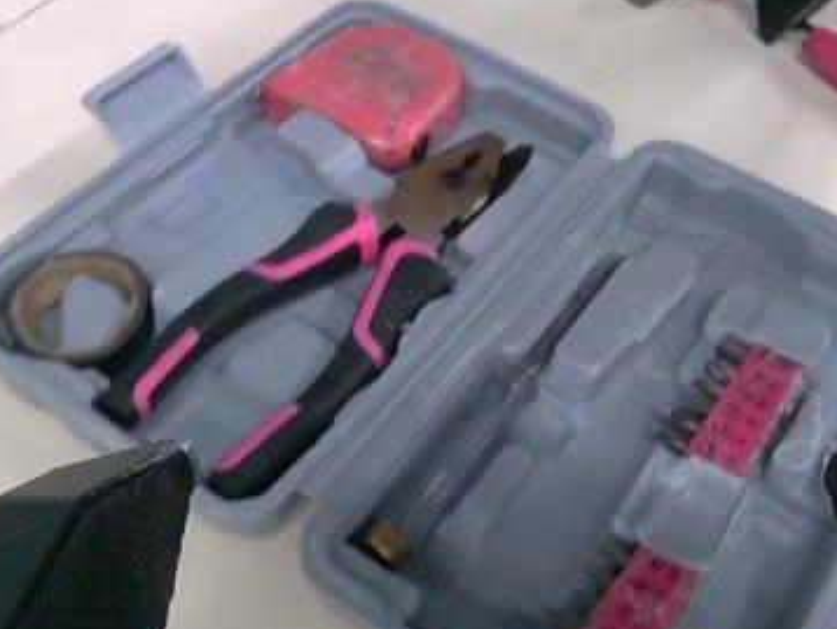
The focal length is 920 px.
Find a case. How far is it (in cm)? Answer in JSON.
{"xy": [725, 256], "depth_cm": 29.0}
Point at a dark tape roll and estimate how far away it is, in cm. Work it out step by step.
Pixel: (36, 295)
Edge pixels: (11, 292), (153, 322)
Size in the image = sqrt((153 - 11)^2 + (322 - 292)^2) = 145 px
Actual size ≈ 4.4 cm
Depth = focal length * actual size / size in the image = 920 * 4.4 / 145 = 27.9 cm
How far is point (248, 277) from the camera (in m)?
0.266
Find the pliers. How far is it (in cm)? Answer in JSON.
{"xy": [398, 232], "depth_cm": 28.4}
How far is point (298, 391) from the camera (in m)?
0.253
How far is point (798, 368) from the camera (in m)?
0.261
